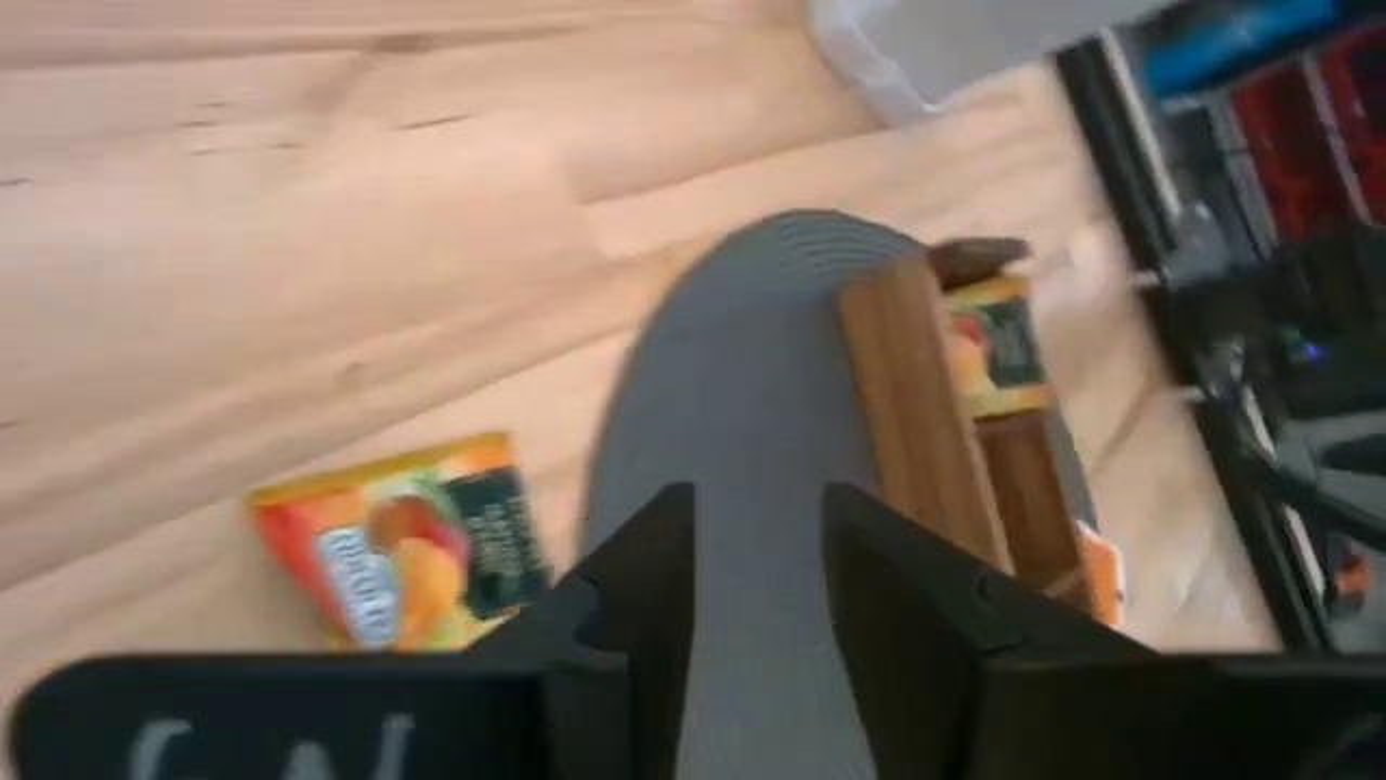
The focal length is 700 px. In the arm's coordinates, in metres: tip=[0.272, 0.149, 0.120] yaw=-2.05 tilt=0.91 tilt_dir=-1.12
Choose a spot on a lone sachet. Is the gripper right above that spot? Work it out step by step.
Lone sachet: at (401, 568)
Where the gripper would land: (476, 575)
Gap right in the picture ≈ -0.022 m
Gap up in the picture ≈ 0.000 m
Picture right, in the arm's axes = (cos(yaw), sin(yaw)) = (cos(-2.05), sin(-2.05)) = (-0.461, -0.887)
Picture up, in the arm's axes = (-sin(yaw), cos(yaw)) = (0.887, -0.461)
Move = gap right * picture right + gap up * picture up = -0.022 * (-0.461, -0.887) + 0.000 * (0.887, -0.461) = (0.010, 0.020) m
Goal = tip + move = (0.272, 0.149) + (0.010, 0.020) = (0.282, 0.169) m
Distance to move = sqrt(0.010^2 + 0.020^2) = 0.022 m
Lined up (within 0.02 m)? 0.022 >= 0.02, so no
